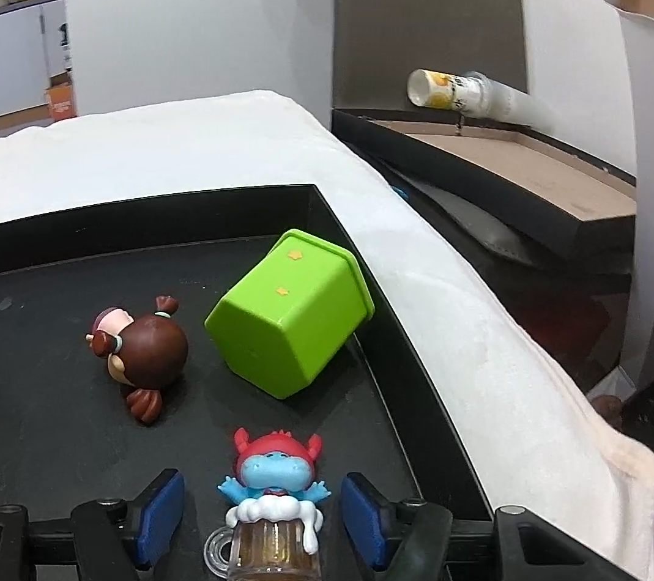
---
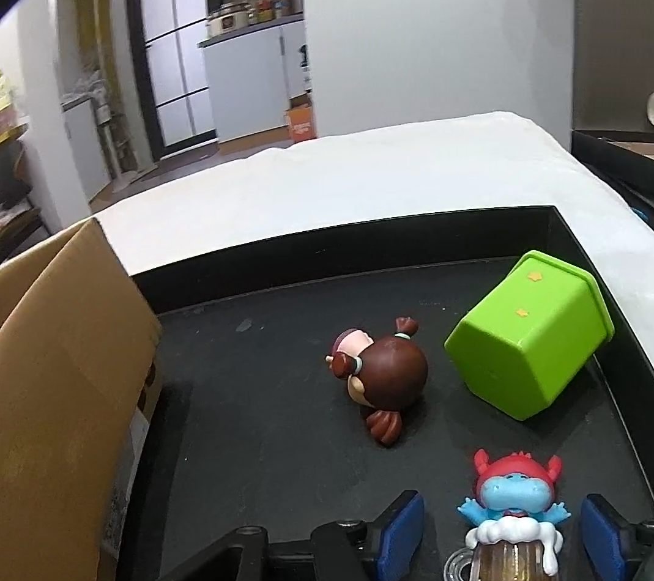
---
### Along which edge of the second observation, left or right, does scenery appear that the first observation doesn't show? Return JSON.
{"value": "left"}

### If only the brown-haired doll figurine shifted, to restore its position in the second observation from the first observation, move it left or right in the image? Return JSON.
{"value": "right"}

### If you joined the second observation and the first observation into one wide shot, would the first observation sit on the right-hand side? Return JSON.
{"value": "yes"}

